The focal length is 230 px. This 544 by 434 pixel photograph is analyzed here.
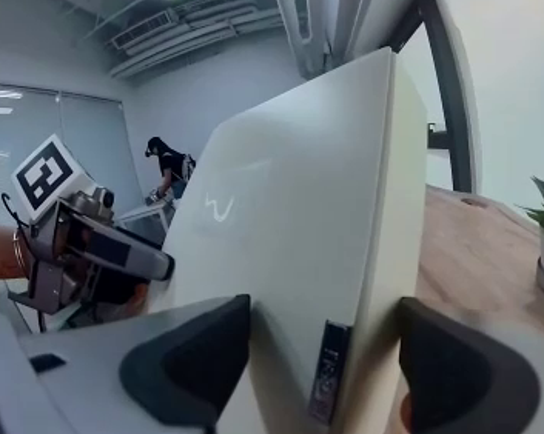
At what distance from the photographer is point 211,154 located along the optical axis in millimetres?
188

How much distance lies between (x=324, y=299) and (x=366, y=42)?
217.4 centimetres

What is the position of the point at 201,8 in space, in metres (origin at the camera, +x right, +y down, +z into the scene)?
(-1.078, -2.649, 2.375)

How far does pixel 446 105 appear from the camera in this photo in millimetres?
923

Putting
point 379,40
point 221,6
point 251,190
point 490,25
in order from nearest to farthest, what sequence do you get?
point 251,190, point 490,25, point 379,40, point 221,6

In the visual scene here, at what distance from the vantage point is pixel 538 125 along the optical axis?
0.454m

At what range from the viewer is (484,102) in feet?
2.364

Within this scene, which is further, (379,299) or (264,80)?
(264,80)

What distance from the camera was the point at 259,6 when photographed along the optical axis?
7.471ft

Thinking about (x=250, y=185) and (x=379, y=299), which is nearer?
(x=379, y=299)

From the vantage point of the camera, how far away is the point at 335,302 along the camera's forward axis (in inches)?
3.24

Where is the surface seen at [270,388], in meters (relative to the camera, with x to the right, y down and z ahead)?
(-0.004, 0.074, 0.093)

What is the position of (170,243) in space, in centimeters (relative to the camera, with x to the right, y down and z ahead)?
(-8.9, 2.5, 20.6)

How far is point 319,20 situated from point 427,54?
35.92 inches

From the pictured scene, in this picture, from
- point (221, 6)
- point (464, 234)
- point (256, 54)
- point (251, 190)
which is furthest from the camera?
point (256, 54)

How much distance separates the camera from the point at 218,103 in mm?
3102

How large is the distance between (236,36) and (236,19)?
0.941 ft

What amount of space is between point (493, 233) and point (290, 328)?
0.545m

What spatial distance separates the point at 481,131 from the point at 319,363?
52.39 inches

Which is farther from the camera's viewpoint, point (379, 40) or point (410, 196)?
point (379, 40)

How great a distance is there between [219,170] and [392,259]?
5.00 inches

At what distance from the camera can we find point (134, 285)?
0.240 m

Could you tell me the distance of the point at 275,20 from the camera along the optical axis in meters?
2.363
